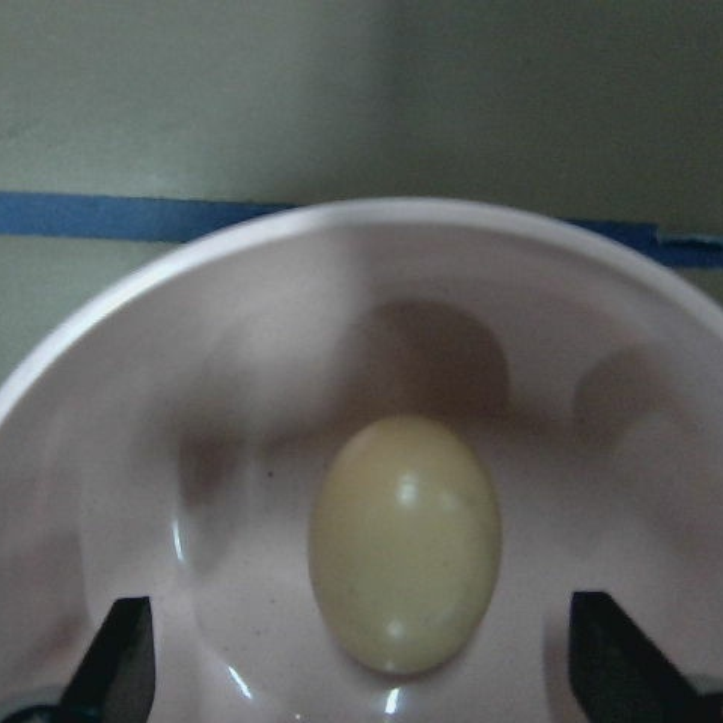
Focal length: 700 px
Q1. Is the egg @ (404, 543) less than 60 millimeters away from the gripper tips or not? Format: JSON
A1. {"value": true}

